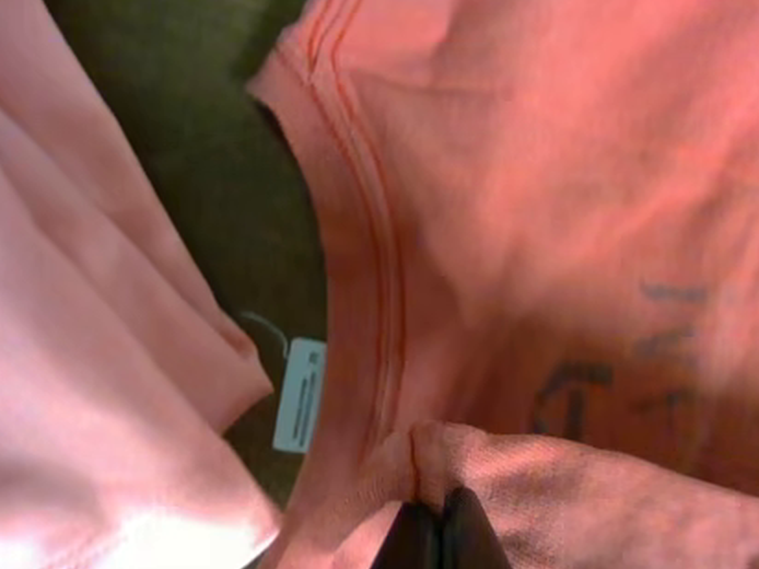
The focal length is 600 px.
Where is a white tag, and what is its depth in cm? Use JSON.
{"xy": [308, 350], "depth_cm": 17.4}
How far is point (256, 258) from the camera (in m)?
0.171
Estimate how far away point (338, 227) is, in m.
0.175
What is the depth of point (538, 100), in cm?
18.8
